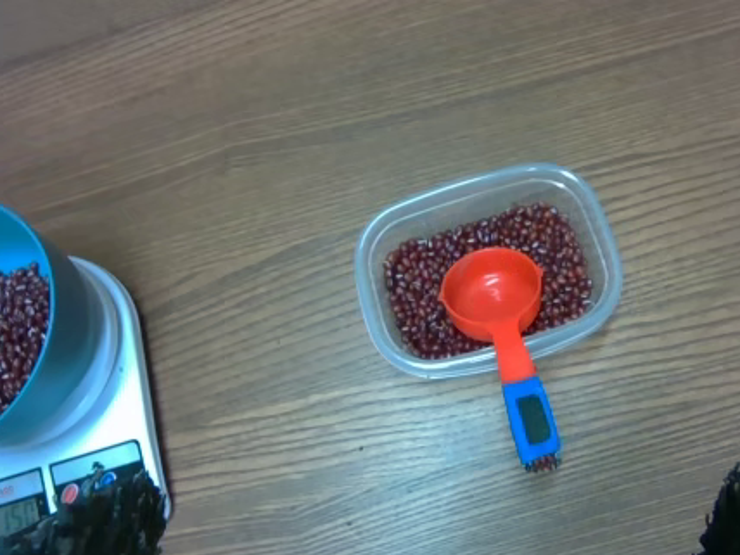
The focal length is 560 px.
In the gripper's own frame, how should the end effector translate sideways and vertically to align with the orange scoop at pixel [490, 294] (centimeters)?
right by 3.1 cm, then down by 7.9 cm
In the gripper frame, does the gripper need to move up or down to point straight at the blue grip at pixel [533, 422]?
down
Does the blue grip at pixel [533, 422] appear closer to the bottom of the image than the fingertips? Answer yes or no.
no
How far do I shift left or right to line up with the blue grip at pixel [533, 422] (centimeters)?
right by 4.7 cm
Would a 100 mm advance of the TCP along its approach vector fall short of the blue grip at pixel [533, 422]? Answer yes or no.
yes
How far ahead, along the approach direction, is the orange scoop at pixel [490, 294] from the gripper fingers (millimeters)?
279 mm
